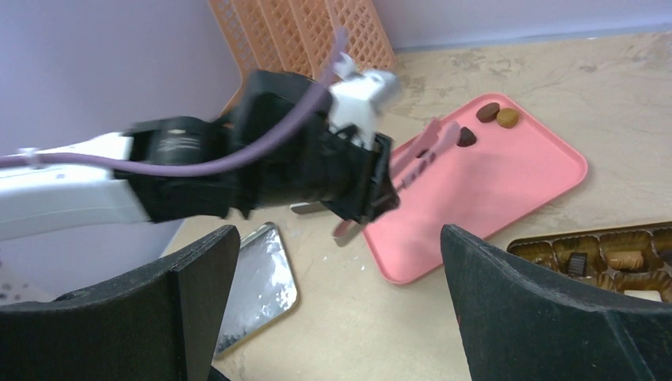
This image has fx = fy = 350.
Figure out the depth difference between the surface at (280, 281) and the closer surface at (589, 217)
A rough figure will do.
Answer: ~16 cm.
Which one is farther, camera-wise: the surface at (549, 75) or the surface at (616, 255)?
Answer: The surface at (549, 75).
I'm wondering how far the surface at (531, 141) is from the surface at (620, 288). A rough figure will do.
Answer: ~23 cm.
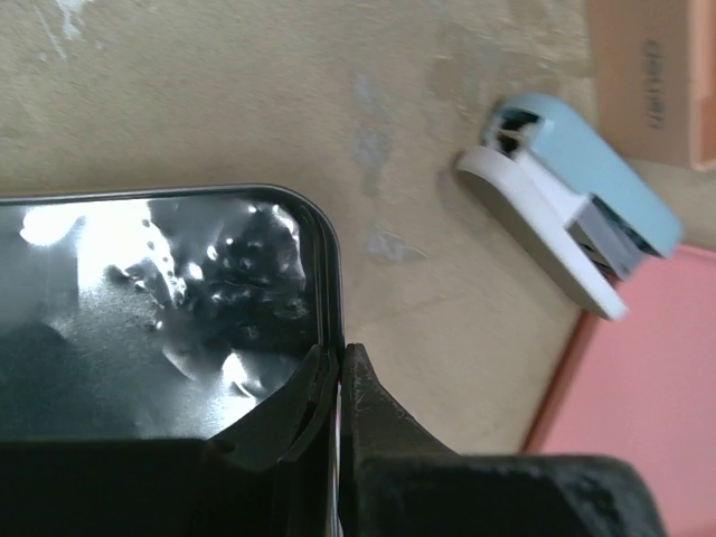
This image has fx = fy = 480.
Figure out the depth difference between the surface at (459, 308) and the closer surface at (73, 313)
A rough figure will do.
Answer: ~6 cm.
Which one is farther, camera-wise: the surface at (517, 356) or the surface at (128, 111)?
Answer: The surface at (517, 356).
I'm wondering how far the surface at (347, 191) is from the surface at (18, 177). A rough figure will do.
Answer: ~10 cm.
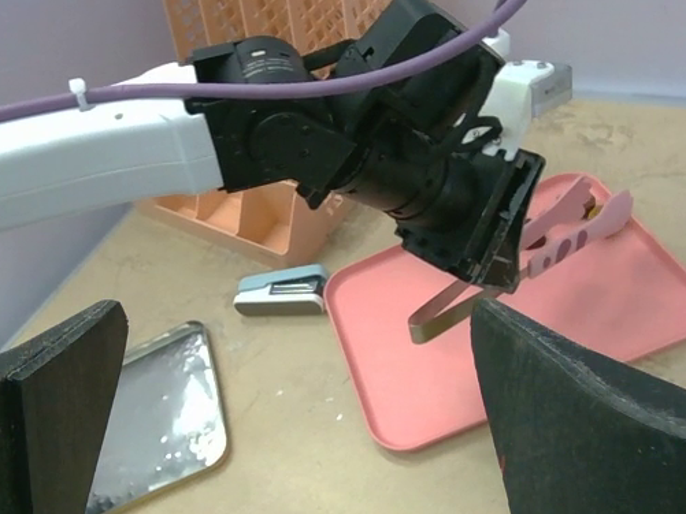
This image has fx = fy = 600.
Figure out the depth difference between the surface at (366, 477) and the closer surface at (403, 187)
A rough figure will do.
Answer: ~15 cm.
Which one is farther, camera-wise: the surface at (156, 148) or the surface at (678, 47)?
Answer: The surface at (678, 47).
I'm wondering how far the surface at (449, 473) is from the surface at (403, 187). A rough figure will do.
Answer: ~26 cm.
